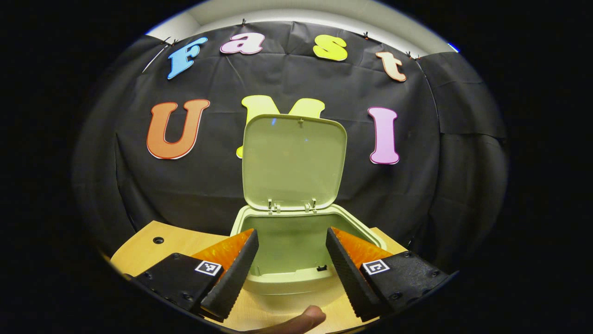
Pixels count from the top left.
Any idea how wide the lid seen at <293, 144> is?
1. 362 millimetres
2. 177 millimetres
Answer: 2.
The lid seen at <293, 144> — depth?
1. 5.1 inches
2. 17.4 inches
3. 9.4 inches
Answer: 3.
